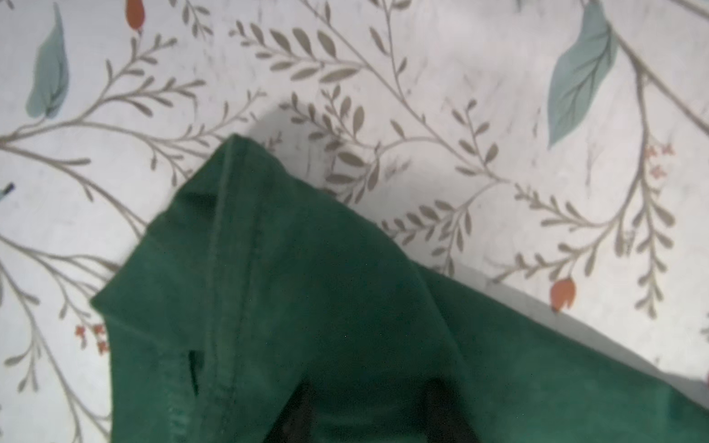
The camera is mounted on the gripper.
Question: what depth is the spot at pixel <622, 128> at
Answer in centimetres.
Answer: 8.8 centimeters

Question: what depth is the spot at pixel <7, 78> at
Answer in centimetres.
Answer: 10.1 centimeters

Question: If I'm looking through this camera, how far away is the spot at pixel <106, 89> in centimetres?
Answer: 9.9 centimeters

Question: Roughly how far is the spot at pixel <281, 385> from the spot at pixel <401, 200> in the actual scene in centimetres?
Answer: 6.6 centimeters

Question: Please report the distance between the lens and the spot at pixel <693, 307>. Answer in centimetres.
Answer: 8.8 centimeters

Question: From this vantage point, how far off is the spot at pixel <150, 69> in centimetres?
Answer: 9.8 centimeters

